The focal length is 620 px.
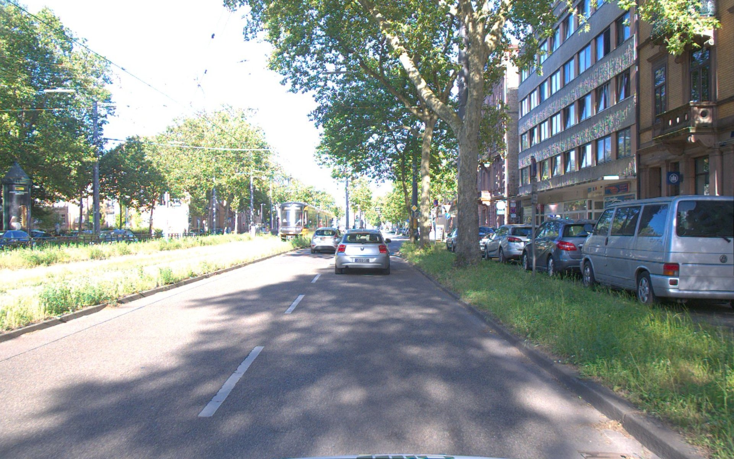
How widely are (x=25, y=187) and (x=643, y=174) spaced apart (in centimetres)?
3489

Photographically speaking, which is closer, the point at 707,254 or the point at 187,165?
the point at 707,254

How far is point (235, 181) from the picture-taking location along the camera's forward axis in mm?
60250

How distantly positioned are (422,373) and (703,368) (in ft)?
8.77

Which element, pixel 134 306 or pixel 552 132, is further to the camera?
pixel 552 132

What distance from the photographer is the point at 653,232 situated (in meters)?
10.3

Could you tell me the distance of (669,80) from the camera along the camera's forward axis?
2670 centimetres

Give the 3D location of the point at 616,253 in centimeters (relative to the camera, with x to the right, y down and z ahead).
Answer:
(464, 49, 1177)

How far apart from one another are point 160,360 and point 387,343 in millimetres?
2884

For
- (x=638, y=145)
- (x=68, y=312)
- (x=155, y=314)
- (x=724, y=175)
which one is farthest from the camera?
(x=638, y=145)

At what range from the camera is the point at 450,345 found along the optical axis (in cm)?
822

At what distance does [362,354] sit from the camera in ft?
24.9

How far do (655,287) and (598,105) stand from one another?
27619 millimetres

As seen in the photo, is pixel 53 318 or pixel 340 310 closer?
pixel 53 318

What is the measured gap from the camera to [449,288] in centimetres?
1486

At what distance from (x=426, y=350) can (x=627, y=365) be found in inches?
102

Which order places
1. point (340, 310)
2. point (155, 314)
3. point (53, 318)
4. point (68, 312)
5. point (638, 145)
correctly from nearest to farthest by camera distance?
1. point (53, 318)
2. point (68, 312)
3. point (155, 314)
4. point (340, 310)
5. point (638, 145)

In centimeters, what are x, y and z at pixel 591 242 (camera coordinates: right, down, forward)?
(472, 34, 1337)

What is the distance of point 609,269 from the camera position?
12187 mm

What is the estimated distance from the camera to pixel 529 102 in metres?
49.9

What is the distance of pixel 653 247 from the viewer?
10255mm

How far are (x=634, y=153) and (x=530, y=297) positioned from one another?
2216 centimetres

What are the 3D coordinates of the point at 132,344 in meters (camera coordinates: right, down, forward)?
(-3.16, 1.48, 8.10)
